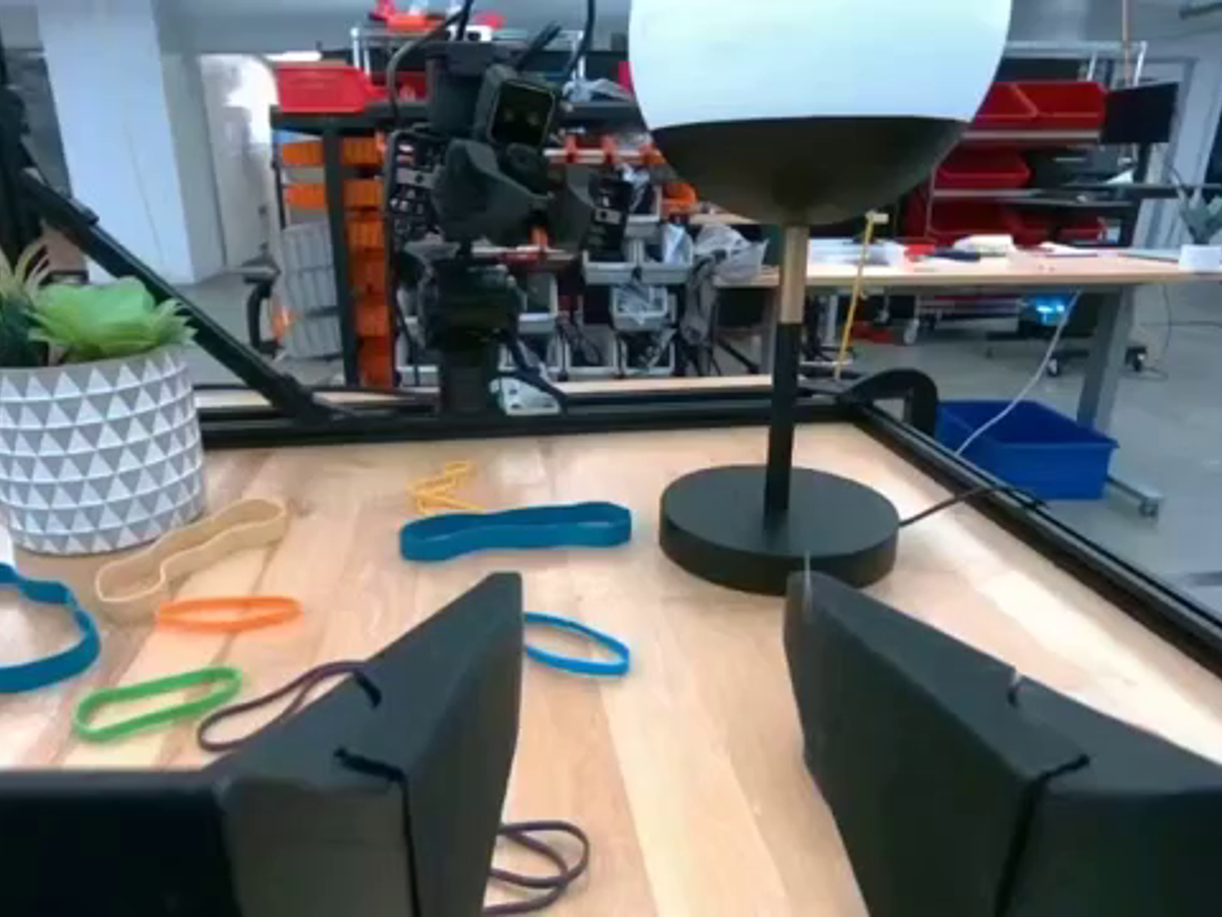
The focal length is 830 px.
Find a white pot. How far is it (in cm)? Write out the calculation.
Position in the image: (90, 429)
Edge pixels: (81, 364), (91, 552)
Span in the image = √((91 − 81)² + (552 − 364)²) = 188 px
Physical span ≈ 12.2 cm
Depth = focal length × physical span / span in the image = 830 × 12.2 / 188 = 53.9 cm
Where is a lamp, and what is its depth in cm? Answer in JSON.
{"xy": [808, 98], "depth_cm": 38.2}
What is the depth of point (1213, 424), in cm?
342.1
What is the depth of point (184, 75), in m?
5.119
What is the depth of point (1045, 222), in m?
3.845
